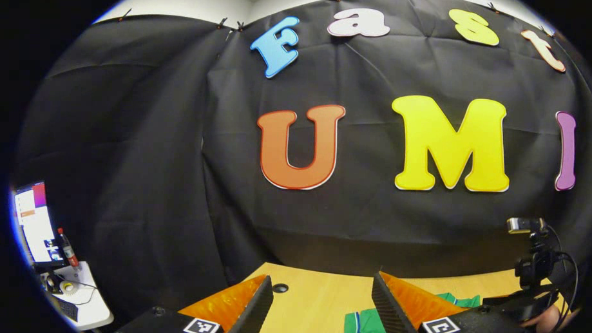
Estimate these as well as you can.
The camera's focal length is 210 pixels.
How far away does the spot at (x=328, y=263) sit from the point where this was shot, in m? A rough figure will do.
Somewhere near 0.56 m.
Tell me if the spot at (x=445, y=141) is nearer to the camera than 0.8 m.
Yep.
